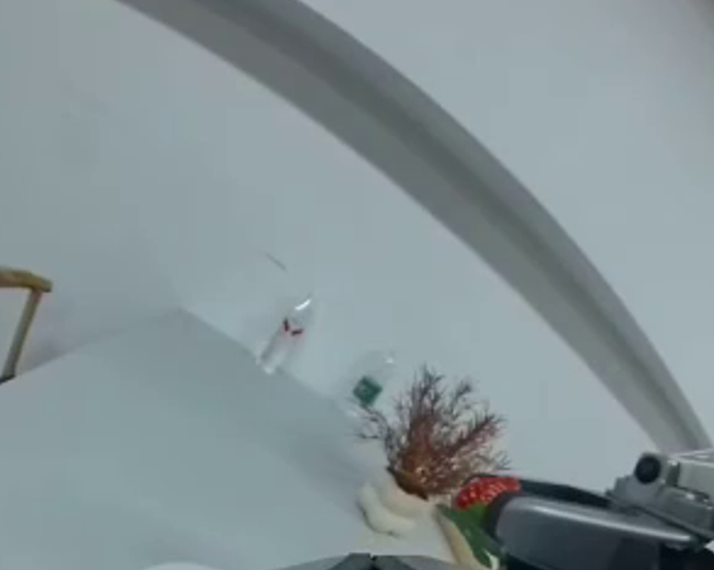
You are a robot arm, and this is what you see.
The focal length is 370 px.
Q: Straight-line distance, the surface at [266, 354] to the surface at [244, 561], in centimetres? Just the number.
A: 59.7
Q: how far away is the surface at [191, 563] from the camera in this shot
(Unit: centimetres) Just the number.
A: 22.4
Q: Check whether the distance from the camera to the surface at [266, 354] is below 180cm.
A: Yes
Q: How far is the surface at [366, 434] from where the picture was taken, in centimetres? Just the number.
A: 86.0
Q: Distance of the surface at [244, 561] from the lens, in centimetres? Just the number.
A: 27.5
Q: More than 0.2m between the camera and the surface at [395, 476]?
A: Yes
